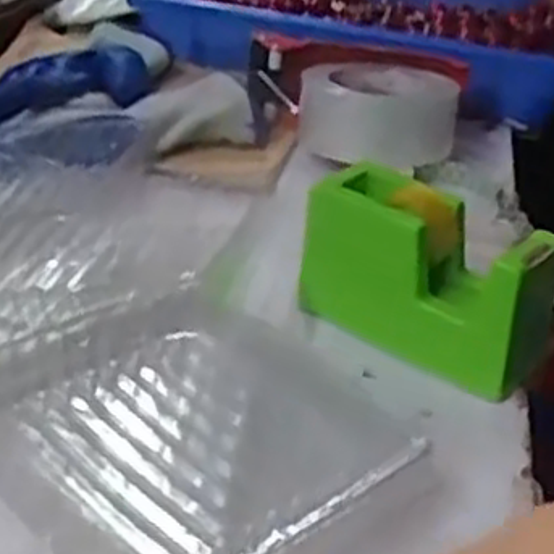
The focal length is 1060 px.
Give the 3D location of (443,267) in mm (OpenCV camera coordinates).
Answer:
(88, -5, 552)

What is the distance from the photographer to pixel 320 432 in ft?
1.585

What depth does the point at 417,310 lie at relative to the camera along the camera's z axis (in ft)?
1.746

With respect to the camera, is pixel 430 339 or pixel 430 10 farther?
pixel 430 10

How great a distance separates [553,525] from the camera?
0.299 metres

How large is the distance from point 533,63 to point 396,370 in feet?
1.085

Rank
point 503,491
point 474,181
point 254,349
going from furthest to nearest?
1. point 474,181
2. point 254,349
3. point 503,491

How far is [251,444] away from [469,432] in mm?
104

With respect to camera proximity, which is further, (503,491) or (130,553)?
(503,491)

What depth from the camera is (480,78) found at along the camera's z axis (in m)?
0.784

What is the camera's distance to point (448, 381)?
0.537m

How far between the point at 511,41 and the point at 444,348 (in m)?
0.463

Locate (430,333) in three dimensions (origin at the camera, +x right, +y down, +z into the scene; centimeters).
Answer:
(7.8, 2.9, 53.3)

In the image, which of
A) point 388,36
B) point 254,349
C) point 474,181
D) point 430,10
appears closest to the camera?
point 254,349

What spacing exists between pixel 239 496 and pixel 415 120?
34.3 centimetres

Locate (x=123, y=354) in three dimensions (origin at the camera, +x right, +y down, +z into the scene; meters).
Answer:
(-0.074, 0.038, 0.517)

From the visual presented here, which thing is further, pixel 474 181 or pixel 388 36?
pixel 388 36

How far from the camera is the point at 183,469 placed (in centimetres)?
46.1

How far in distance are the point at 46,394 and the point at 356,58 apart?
39.4 cm

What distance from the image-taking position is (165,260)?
619mm

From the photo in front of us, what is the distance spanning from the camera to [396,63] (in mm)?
771

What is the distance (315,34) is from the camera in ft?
2.675

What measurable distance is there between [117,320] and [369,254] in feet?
0.431
